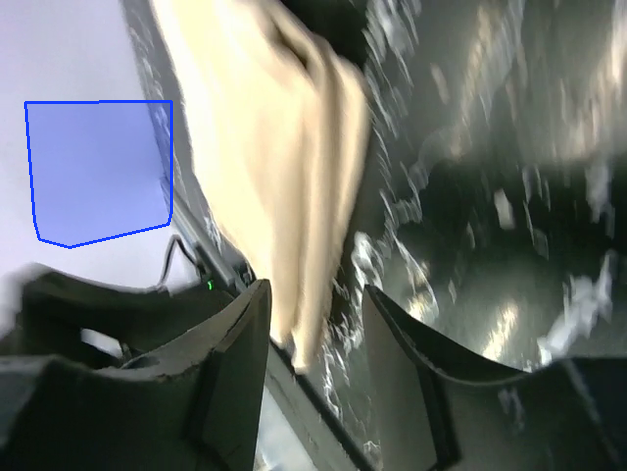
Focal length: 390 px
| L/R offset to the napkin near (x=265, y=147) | left 34 millimetres |
